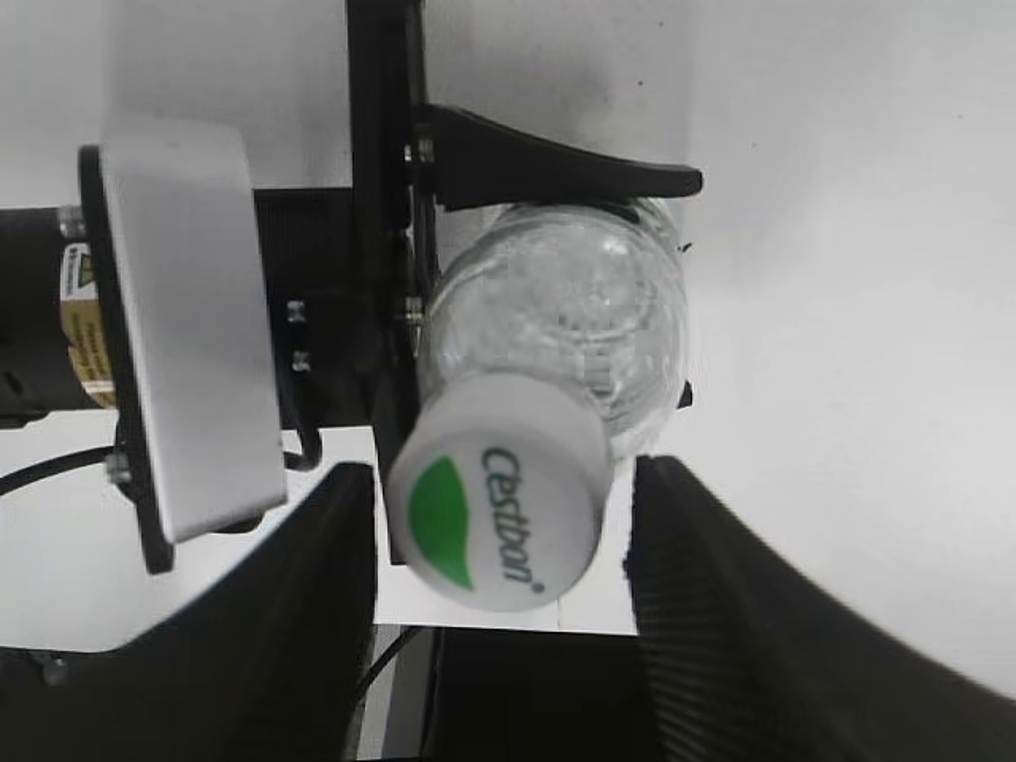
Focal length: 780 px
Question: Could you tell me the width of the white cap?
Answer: 3.0 cm

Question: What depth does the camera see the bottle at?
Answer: 15.7 cm

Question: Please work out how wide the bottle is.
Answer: 5.5 cm

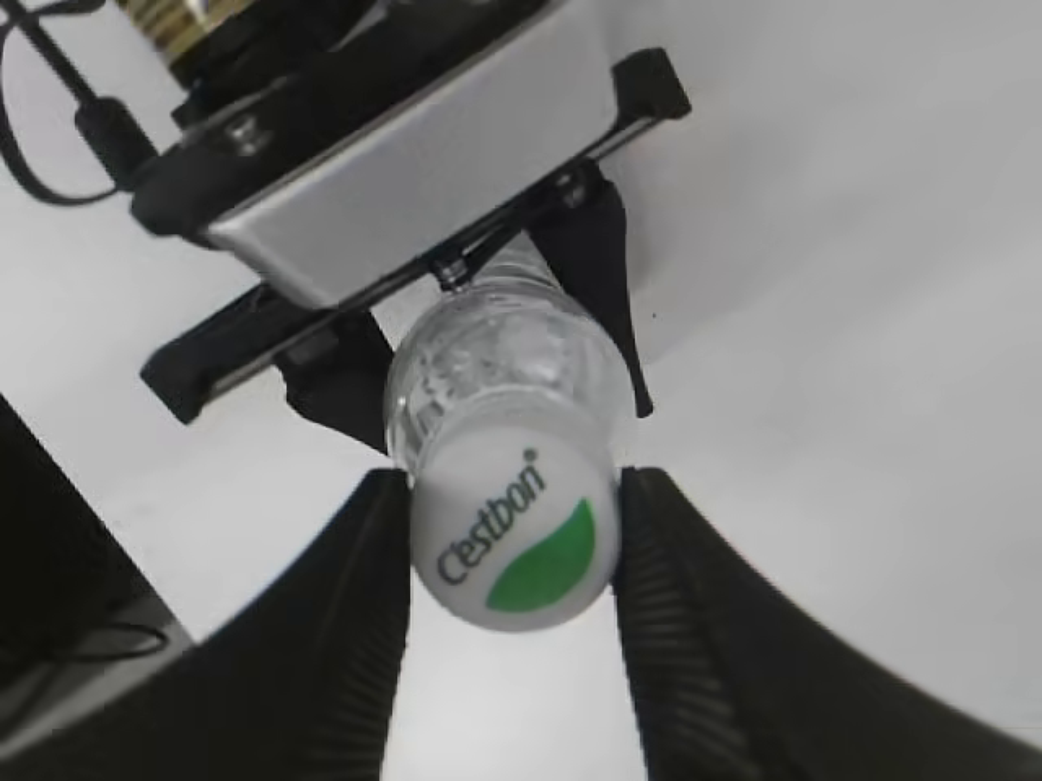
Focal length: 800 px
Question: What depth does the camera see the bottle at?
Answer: 10.9 cm

